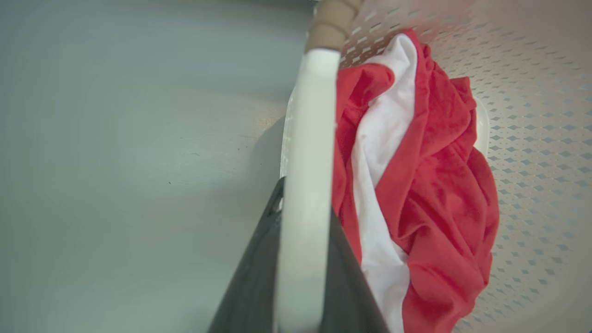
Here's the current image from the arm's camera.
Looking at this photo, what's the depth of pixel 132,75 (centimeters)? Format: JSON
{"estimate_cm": 21.2}
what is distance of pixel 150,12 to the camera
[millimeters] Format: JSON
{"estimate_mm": 210}
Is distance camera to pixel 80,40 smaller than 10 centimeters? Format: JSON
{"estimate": false}
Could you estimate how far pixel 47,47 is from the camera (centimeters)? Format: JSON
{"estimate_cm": 18.8}
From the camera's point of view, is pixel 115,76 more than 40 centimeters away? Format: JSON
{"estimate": false}
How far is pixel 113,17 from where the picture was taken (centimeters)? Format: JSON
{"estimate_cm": 20.2}
